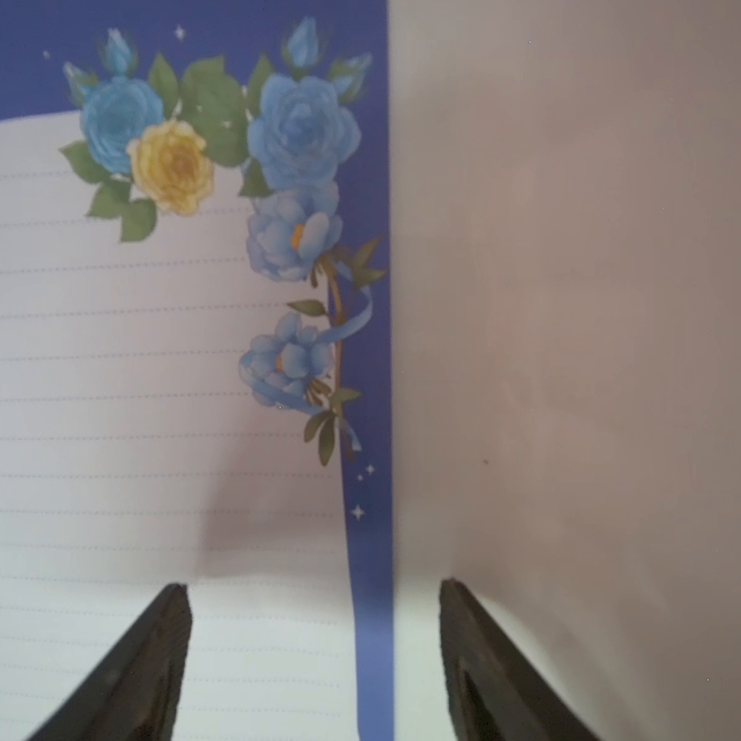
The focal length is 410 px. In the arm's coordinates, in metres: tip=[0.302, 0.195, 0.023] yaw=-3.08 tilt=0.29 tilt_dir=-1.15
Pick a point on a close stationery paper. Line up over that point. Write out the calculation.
Close stationery paper: pixel (68, 351)
Going straight down, the gripper lands at: (326, 566)
Offset right in the image: about -0.062 m
Offset up in the image: about 0.053 m
Image right, in the arm's axes = (cos(yaw), sin(yaw)) = (cos(-3.08), sin(-3.08)) = (-0.998, -0.062)
Image up, in the arm's axes = (-sin(yaw), cos(yaw)) = (0.062, -0.998)
Move = offset right * image right + offset up * image up = -0.062 * (-0.998, -0.062) + 0.053 * (0.062, -0.998) = (0.065, -0.049) m
Goal = tip + move = (0.302, 0.195) + (0.065, -0.049) = (0.367, 0.146) m
Distance to move = sqrt(0.065^2 + (-0.049)^2) = 0.081 m
Lined up before moving (within 0.02 m)? 0.081 >= 0.02, so no
